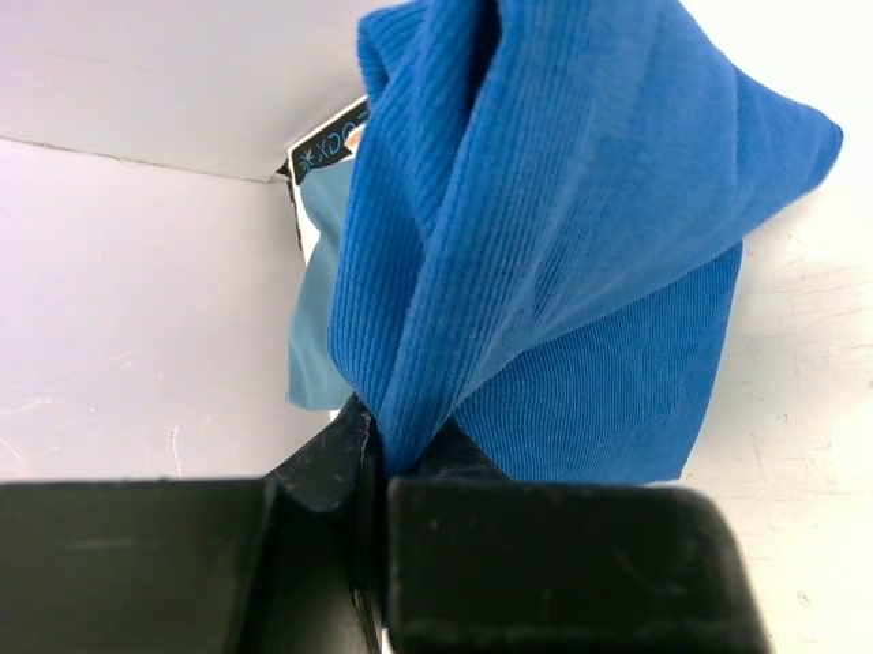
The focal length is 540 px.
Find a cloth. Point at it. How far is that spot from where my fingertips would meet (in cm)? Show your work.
Where the fingertips would meet: pixel (406, 392), depth ≈ 14.9 cm
Cloth: pixel (317, 384), depth ≈ 35.5 cm
Ahead = object depth - fingertip depth = 35.5 - 14.9 = 20.6 cm
Right of the fingertips ≈ -6.7 cm
Down from the fingertips ≈ 1.8 cm
Straight-line distance = √(ahead² + right² + down²) = √(20.6² + (-6.7)² + 1.8²) = 21.7 cm
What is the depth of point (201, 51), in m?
0.34
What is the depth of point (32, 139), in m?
0.38
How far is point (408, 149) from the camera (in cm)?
9.0
